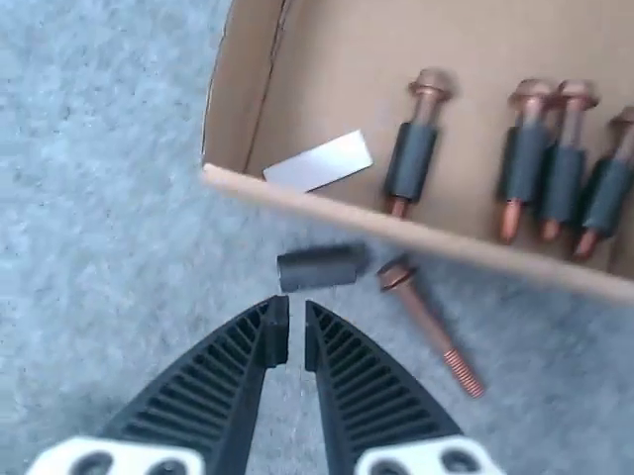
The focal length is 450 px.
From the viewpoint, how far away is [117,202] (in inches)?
8.42

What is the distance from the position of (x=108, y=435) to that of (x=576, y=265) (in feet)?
0.688

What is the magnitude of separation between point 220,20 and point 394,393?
198 millimetres

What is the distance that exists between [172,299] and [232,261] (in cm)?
3.3

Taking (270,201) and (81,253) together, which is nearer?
(270,201)

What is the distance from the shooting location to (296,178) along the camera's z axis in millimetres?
213

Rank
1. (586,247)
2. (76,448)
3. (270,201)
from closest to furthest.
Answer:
1. (76,448)
2. (270,201)
3. (586,247)

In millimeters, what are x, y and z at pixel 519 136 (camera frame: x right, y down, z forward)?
(88, -47, 205)

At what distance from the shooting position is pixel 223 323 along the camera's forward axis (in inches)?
8.41

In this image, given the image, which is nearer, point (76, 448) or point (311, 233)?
point (76, 448)

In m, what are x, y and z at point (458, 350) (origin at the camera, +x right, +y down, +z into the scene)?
(0.061, 0.053, 0.208)

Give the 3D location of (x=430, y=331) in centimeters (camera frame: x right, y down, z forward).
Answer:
(4.8, 4.3, 20.6)

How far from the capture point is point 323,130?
0.705 ft

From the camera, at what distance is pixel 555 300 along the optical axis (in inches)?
8.53

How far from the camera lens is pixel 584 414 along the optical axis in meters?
0.215

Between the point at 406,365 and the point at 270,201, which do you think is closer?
the point at 270,201

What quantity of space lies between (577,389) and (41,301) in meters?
0.259

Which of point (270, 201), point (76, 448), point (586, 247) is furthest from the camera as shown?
point (586, 247)

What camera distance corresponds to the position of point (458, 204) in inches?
8.49

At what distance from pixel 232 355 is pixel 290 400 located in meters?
0.115

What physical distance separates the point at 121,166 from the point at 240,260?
0.238 feet

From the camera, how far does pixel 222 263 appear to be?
21.4cm

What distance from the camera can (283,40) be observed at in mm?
215
